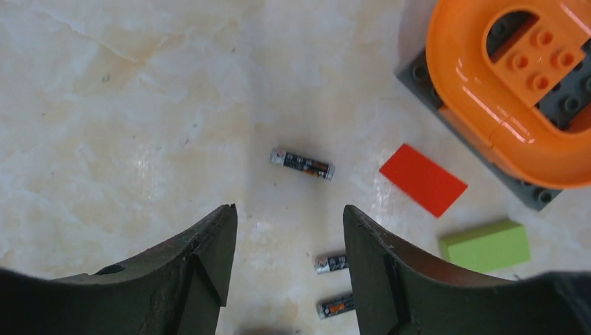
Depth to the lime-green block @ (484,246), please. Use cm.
19.4 cm
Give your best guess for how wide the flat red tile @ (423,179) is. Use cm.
2.6 cm
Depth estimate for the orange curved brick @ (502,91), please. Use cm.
16.5 cm
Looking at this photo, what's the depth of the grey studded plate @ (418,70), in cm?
18.0 cm
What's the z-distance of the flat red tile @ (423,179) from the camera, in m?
0.184 m
